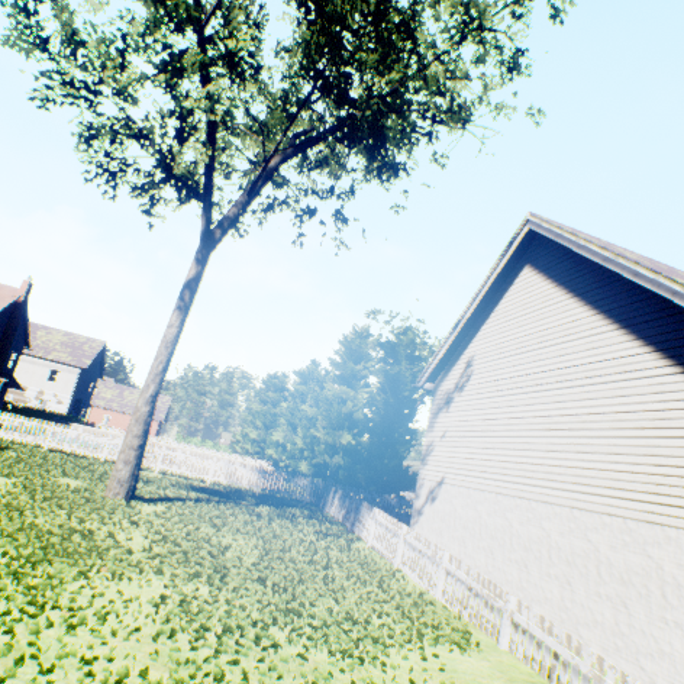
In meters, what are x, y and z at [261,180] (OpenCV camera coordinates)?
(-2.88, -5.68, 16.54)

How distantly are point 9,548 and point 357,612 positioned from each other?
5.82 meters

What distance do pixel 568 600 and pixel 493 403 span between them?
5465 millimetres

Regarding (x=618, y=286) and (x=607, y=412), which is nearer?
(x=607, y=412)

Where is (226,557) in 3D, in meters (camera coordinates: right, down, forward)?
(-2.41, 4.49, 9.37)

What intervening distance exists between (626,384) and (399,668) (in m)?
6.96

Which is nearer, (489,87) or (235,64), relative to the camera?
(235,64)

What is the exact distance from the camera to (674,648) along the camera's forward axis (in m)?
7.27

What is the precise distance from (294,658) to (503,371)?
32.7 feet

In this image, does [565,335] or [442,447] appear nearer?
[565,335]

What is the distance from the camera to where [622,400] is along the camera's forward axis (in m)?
9.53

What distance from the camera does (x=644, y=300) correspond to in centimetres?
978

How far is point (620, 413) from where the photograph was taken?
9469mm

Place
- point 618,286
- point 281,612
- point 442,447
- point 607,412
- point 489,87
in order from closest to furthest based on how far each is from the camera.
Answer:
1. point 281,612
2. point 607,412
3. point 618,286
4. point 442,447
5. point 489,87

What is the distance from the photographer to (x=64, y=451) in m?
22.4

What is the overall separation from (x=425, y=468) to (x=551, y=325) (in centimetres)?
674

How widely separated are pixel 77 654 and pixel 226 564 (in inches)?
178

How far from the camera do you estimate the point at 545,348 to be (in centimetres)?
1216

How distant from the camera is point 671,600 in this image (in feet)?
24.7

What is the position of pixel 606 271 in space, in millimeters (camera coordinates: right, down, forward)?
(6023, -1578, 10992)

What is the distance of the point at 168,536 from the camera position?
9938mm

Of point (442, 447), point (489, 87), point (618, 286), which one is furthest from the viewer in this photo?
point (489, 87)

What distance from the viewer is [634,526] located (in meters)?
8.49
